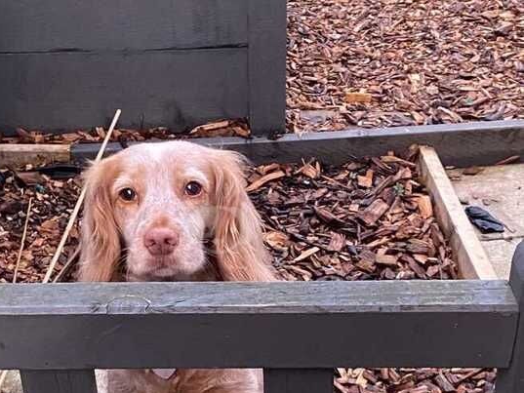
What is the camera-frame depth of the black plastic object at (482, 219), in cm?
399.2
